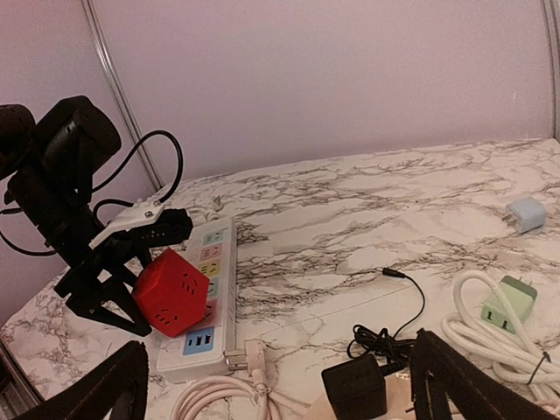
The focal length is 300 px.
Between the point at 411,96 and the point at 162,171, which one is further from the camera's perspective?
the point at 162,171

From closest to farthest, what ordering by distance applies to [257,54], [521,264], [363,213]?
[521,264]
[363,213]
[257,54]

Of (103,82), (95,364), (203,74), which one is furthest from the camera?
(103,82)

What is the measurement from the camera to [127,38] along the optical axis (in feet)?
2.568

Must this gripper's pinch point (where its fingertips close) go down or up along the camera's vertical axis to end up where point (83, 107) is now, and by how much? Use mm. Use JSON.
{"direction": "up", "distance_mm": 140}

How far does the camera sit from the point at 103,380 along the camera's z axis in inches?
2.58

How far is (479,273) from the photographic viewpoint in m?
0.214

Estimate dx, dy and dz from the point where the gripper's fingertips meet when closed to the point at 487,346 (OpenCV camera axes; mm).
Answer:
(163, 54, 80)

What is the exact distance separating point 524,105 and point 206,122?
0.815 metres

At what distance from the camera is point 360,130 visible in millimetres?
669

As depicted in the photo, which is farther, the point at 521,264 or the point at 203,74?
the point at 203,74

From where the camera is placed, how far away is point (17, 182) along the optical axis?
21.0cm

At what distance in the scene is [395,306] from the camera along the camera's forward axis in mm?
279

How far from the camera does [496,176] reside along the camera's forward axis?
0.408 m

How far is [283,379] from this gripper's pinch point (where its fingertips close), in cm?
18.8

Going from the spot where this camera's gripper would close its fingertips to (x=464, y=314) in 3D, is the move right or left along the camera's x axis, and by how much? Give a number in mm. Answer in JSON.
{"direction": "right", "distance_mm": 161}

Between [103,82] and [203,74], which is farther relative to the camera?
[103,82]

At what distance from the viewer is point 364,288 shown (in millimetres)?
317

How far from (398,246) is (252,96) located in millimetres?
544

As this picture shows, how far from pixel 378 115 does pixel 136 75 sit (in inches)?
29.22

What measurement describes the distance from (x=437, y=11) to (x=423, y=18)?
0.116 feet

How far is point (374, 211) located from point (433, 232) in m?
0.109

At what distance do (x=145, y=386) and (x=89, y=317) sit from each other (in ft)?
0.710

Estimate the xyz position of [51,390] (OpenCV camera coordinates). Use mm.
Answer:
(-307, 253, 285)

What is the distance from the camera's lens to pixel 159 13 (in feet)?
2.297

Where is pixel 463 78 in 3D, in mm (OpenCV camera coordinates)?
(400, -272, 508)

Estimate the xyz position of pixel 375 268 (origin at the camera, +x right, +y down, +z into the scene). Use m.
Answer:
(0.122, 0.072, 0.340)
